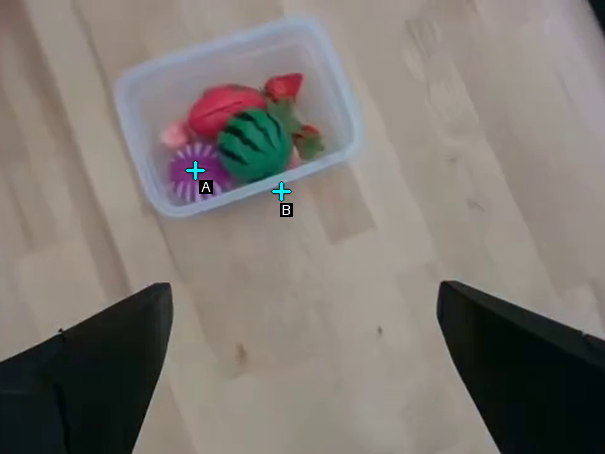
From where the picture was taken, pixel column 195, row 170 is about thirty-four centimetres away.
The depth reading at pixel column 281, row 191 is thirty-nine centimetres.
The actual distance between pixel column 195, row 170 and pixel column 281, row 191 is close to nine centimetres.
